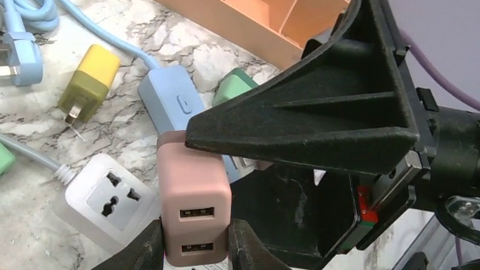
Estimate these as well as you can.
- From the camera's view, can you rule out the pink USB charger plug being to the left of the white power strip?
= yes
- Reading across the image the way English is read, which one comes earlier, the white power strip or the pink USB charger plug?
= the white power strip
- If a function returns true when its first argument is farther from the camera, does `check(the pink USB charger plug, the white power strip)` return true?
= no
